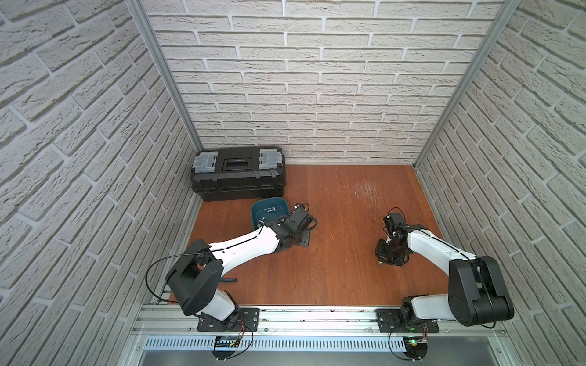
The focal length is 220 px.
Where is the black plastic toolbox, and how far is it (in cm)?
(235, 173), 95.3 cm
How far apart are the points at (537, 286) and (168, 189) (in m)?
1.290
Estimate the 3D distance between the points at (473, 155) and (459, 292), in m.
0.643
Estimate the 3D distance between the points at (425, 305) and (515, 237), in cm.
38.4
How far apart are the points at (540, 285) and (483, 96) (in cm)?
64.4
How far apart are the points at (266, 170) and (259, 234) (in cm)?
46.3
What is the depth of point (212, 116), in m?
1.042
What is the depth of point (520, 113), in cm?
67.5
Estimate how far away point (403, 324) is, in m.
0.720
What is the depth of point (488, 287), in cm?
47.2
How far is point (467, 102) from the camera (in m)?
0.899
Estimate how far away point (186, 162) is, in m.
1.069
